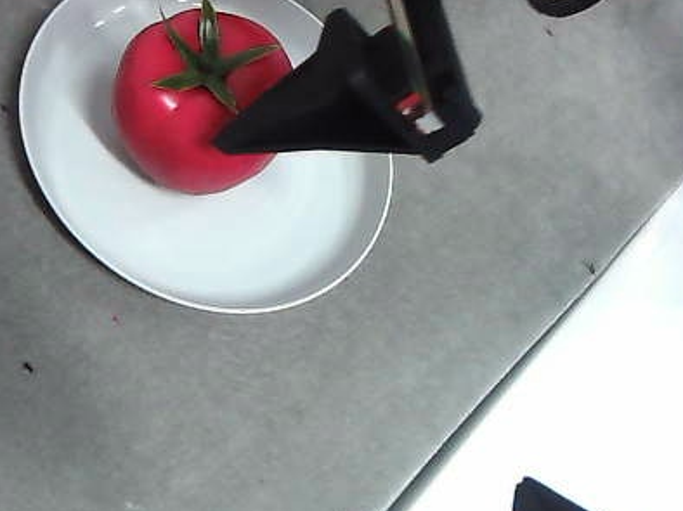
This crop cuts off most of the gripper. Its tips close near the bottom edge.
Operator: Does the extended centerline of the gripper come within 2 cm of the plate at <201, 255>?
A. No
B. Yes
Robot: A
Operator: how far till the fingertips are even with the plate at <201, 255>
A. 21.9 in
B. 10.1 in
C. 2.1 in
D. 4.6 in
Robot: B
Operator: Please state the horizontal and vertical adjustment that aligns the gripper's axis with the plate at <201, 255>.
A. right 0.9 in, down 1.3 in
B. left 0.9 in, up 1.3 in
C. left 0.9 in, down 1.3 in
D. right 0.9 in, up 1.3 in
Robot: C
